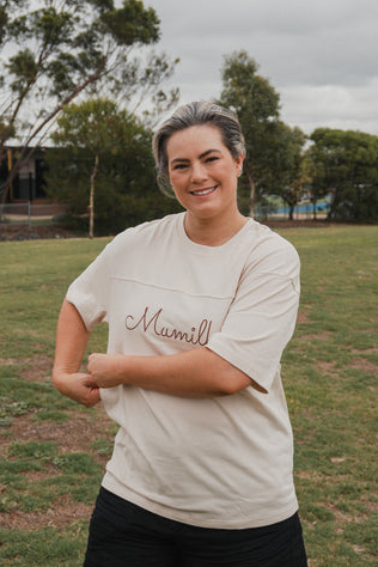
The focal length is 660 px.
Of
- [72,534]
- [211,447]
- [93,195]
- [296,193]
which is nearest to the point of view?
[211,447]

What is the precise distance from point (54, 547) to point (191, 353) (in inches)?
94.9

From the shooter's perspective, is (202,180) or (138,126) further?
(138,126)

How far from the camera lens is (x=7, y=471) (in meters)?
4.49

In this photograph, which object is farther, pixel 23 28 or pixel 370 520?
pixel 23 28

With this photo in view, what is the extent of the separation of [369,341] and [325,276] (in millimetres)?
4536

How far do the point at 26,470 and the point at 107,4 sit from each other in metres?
34.4

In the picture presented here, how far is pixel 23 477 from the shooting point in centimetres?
442

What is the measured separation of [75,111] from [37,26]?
26.5ft

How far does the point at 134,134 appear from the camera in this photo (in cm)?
2975

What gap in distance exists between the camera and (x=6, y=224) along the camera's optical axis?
29.8 metres

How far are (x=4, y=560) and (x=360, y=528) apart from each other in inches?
79.0

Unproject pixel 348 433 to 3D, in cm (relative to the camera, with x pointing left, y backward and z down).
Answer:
(-128, -540, 120)

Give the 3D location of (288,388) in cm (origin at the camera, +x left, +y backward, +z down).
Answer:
(-98, -654, 102)

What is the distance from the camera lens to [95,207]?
29662mm

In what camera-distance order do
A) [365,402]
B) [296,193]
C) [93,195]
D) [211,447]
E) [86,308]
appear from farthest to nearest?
[296,193]
[93,195]
[365,402]
[86,308]
[211,447]

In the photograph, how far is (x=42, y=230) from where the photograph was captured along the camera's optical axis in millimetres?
29402

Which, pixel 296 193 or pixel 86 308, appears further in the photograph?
pixel 296 193

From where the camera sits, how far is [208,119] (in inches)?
69.0

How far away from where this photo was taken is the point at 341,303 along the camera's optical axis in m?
10.6

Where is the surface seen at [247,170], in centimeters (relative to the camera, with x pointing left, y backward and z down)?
(-313, -3554, -611)

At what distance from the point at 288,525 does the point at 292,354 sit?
610 cm

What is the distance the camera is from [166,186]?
6.69 feet
